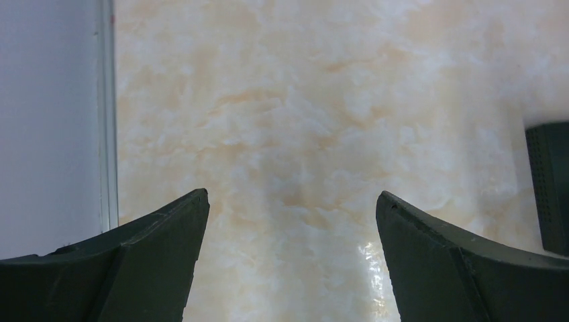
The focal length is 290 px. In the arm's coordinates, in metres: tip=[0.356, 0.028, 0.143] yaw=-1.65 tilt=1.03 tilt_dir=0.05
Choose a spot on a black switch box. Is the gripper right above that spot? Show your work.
Black switch box: pixel (546, 135)
Where the gripper would land: (316, 200)
Gap right in the picture ≈ 0.177 m
Gap up in the picture ≈ 0.047 m
Picture right, in the arm's axes = (cos(yaw), sin(yaw)) = (cos(-1.65), sin(-1.65)) = (-0.079, -0.997)
Picture up, in the arm's axes = (-sin(yaw), cos(yaw)) = (0.997, -0.079)
Move = gap right · picture right + gap up · picture up = 0.177 · (-0.079, -0.997) + 0.047 · (0.997, -0.079) = (0.033, -0.180) m
Target = tip + move = (0.356, 0.028) + (0.033, -0.180) = (0.389, -0.152) m
Distance to move = √(0.033² + (-0.180)²) = 0.183 m
Lined up (within 0.02 m)? 0.183 ≥ 0.02, so no
